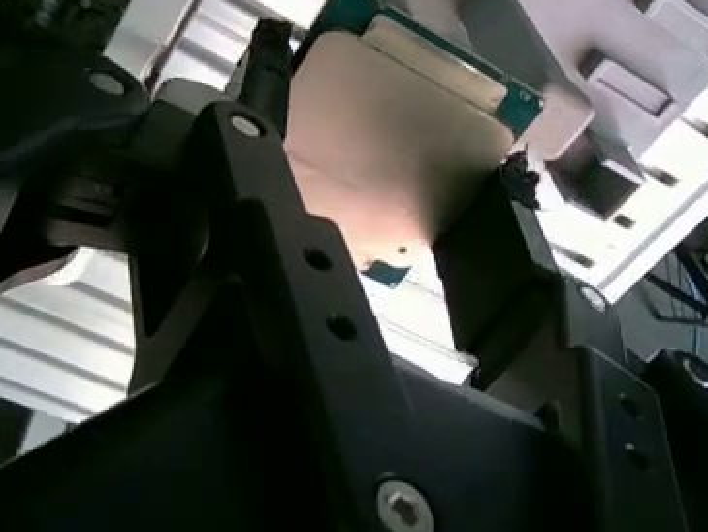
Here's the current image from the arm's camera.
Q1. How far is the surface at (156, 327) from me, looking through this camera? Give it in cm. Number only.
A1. 10.3

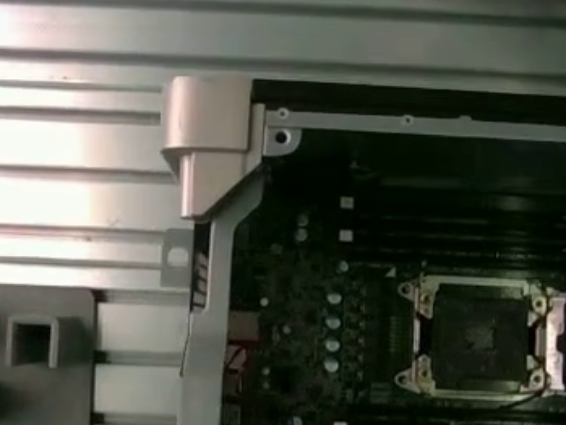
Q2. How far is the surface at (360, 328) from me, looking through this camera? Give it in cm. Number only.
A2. 39.3

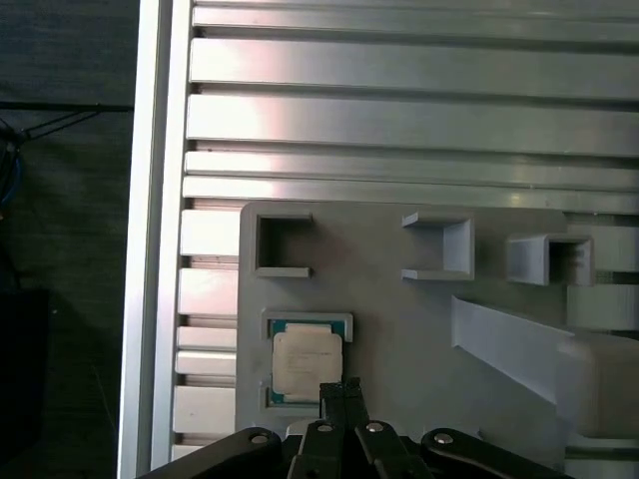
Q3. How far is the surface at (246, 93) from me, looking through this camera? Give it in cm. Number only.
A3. 27.4

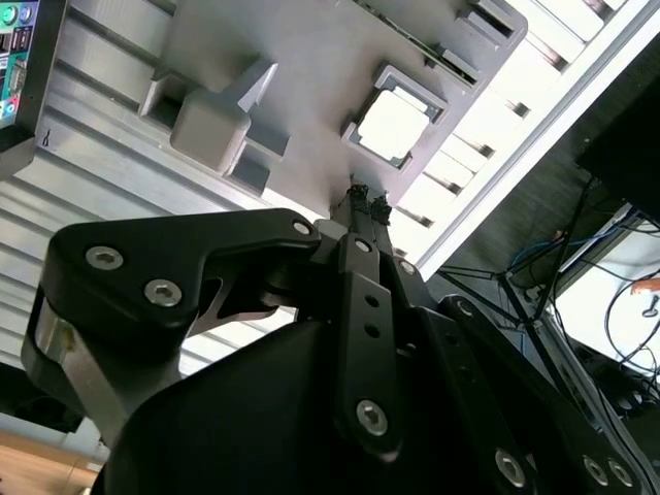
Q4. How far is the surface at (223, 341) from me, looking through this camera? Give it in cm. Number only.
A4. 45.9

